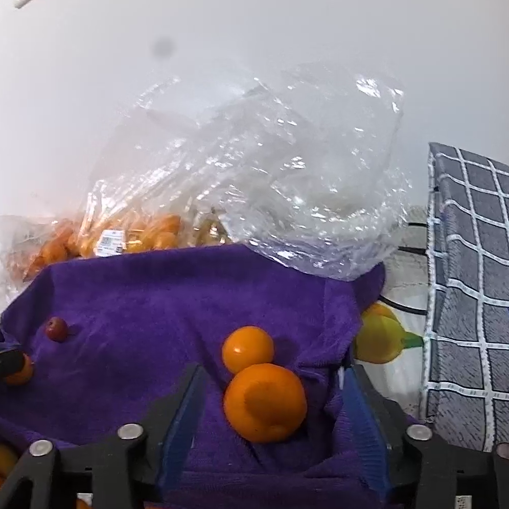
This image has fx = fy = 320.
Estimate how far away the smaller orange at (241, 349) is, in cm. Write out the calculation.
Real span ≈ 3.3 cm
Edges: (221, 357), (271, 339)
Apparent span = sqrt((271 - 221)^2 + (357 - 339)^2) = 53 px
Distance = focal length * real span / apparent span = 320 * 3.3 / 53 = 19.9 cm
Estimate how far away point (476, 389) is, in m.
0.146
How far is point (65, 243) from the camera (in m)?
0.396
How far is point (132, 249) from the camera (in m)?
0.337
